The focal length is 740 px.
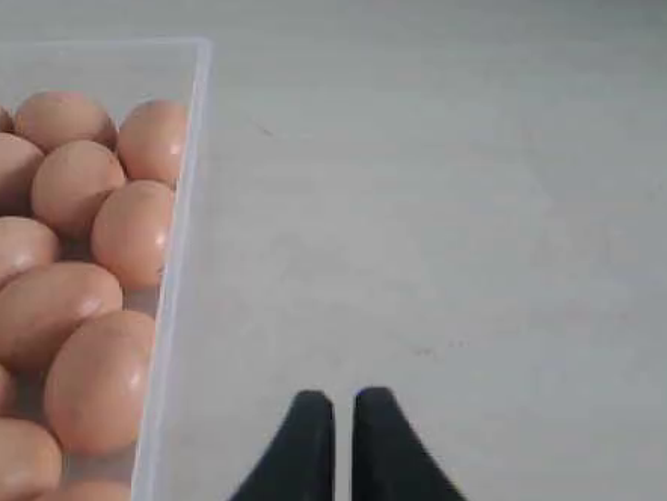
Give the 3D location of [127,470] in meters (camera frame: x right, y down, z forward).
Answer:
(-0.076, 0.081, 0.278)

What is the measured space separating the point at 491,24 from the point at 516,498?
0.38 meters

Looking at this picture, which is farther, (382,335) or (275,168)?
(275,168)

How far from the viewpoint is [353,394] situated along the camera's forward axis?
305 mm

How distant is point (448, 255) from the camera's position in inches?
14.26

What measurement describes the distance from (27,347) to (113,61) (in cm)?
27.1

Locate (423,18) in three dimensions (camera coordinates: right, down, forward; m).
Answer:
(0.067, -0.172, 0.551)

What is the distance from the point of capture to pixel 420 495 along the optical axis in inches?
3.37

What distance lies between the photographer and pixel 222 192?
404mm

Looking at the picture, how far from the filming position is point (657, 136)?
42.9 cm

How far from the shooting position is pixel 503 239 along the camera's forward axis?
370 millimetres

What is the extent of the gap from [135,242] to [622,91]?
0.32 meters

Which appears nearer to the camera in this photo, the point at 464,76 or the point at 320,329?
the point at 320,329

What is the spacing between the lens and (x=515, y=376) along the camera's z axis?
1.014 feet

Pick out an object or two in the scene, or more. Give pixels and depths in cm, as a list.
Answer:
- brown eggs (41, 313): 29.3 cm

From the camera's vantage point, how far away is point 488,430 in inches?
11.45

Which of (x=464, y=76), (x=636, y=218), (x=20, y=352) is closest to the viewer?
(x=20, y=352)

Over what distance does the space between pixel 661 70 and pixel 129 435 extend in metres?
0.40
